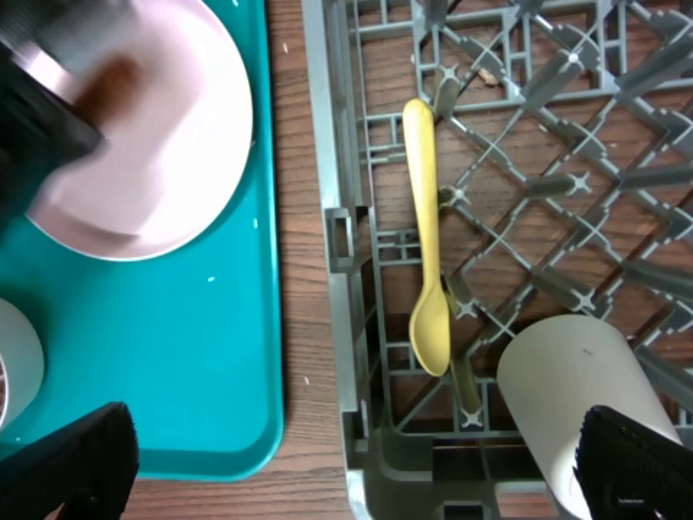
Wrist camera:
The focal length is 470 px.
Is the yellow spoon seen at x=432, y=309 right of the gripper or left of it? right
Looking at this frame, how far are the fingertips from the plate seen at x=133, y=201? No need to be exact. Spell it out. twenty-nine centimetres
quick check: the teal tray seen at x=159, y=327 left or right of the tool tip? left
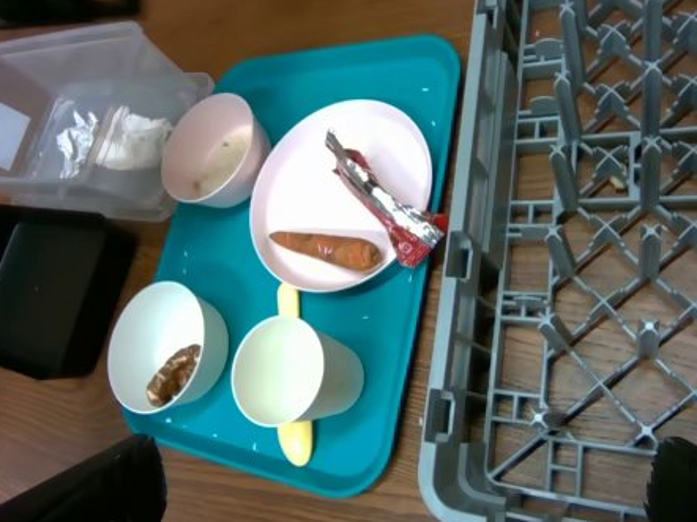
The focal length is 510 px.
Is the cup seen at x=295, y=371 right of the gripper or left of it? left
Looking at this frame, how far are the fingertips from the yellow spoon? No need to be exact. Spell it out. thirty-five centimetres
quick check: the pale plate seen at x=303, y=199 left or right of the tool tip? left
